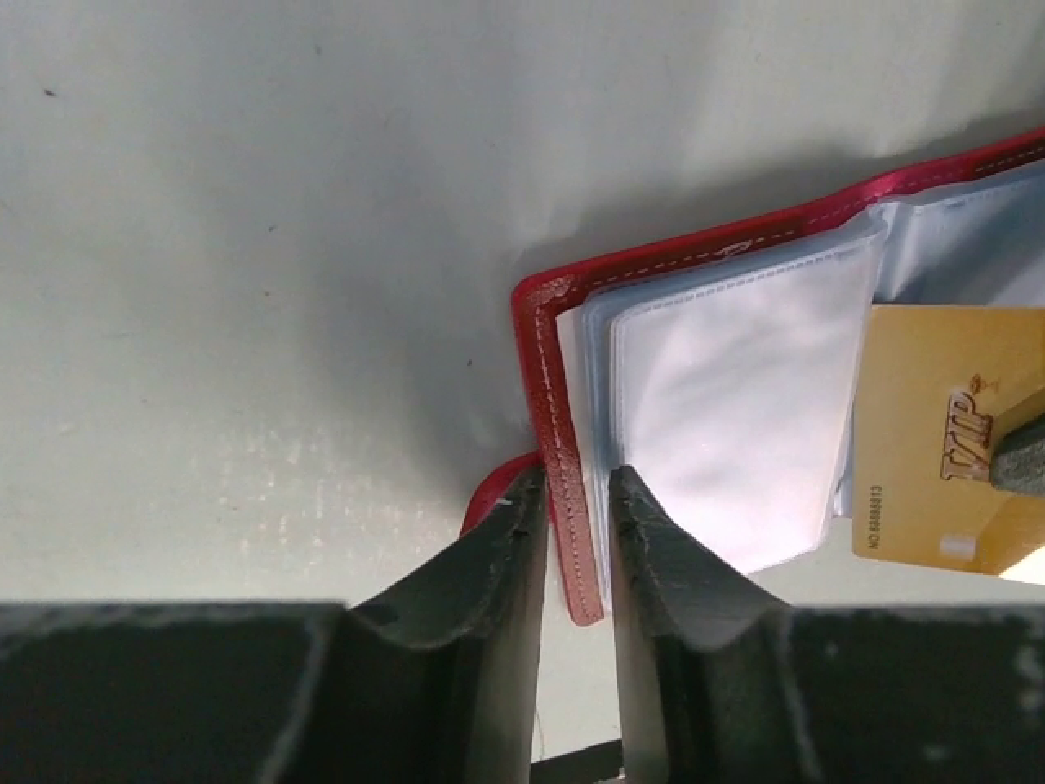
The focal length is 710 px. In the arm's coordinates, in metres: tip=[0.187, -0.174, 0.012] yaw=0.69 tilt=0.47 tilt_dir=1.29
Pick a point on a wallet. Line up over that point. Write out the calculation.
Wallet: pixel (691, 335)
Spot straight below the gripper: (570, 475)
Error right in the picture ≈ 0.022 m
Error up in the picture ≈ 0.033 m
Picture right, in the arm's axes = (cos(yaw), sin(yaw)) = (cos(0.69), sin(0.69)) = (0.771, 0.637)
Picture up, in the arm's axes = (-sin(yaw), cos(yaw)) = (-0.637, 0.771)
Move = error right × picture right + error up × picture up = 0.022 × (0.771, 0.637) + 0.033 × (-0.637, 0.771) = (-0.004, 0.039) m
New position = tip + move = (0.187, -0.174) + (-0.004, 0.039) = (0.183, -0.135) m
Length of the move = √((-0.004)² + 0.039²) = 0.039 m
Lined up already (within 0.02 m)? 0.039 ≥ 0.02, so no
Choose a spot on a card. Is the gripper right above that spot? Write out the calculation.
Card: pixel (969, 368)
Spot straight below the gripper: (570, 475)
Error right in the picture ≈ 0.090 m
Error up in the picture ≈ 0.015 m
Picture right, in the arm's axes = (cos(yaw), sin(yaw)) = (cos(0.69), sin(0.69)) = (0.771, 0.637)
Picture up, in the arm's axes = (-sin(yaw), cos(yaw)) = (-0.637, 0.771)
Move = error right × picture right + error up × picture up = 0.090 × (0.771, 0.637) + 0.015 × (-0.637, 0.771) = (0.060, 0.069) m
New position = tip + move = (0.187, -0.174) + (0.060, 0.069) = (0.247, -0.105) m
Length of the move = √(0.060² + 0.069²) = 0.091 m
Lined up (within 0.02 m)? 0.091 ≥ 0.02, so no
